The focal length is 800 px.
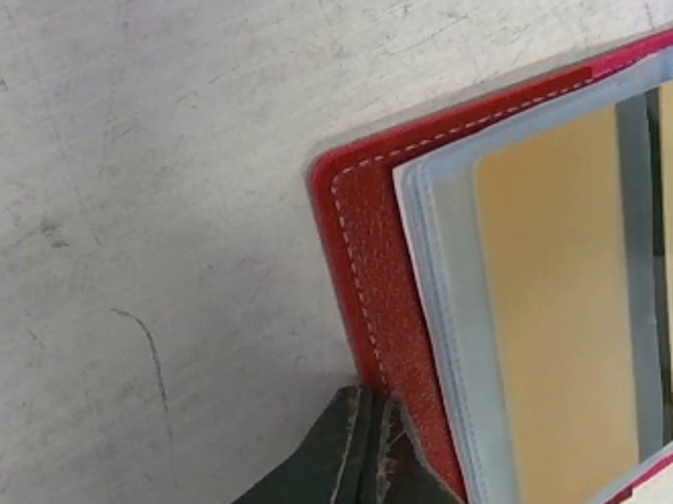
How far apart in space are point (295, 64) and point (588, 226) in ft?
0.219

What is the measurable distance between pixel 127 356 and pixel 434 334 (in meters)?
0.055

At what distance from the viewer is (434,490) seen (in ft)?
0.306

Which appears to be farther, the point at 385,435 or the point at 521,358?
the point at 521,358

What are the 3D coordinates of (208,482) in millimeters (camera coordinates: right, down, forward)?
(-23, 41, 141)

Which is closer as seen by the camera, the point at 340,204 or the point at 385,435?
the point at 385,435

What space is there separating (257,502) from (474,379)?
2.85 inches

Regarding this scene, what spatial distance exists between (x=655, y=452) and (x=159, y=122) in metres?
0.134

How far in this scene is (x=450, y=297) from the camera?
0.147m

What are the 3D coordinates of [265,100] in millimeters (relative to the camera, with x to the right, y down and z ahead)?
(-11, -23, 129)

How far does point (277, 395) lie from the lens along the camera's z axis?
0.143 meters

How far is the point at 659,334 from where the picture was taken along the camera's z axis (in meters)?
0.171

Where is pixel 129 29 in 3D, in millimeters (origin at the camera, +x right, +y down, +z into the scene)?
(-29, -31, 118)

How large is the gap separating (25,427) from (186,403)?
25mm

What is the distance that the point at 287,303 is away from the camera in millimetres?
139

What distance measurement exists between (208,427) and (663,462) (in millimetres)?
118

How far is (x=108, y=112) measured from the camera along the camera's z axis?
0.120 metres

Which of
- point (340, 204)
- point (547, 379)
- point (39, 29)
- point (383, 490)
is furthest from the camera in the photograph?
point (547, 379)

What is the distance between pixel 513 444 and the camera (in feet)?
0.528

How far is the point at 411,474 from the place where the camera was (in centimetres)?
9.9

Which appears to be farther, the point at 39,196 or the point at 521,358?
the point at 521,358

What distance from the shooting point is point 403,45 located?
0.448 feet

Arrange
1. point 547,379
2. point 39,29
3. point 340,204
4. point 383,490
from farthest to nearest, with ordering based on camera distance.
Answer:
point 547,379, point 340,204, point 39,29, point 383,490
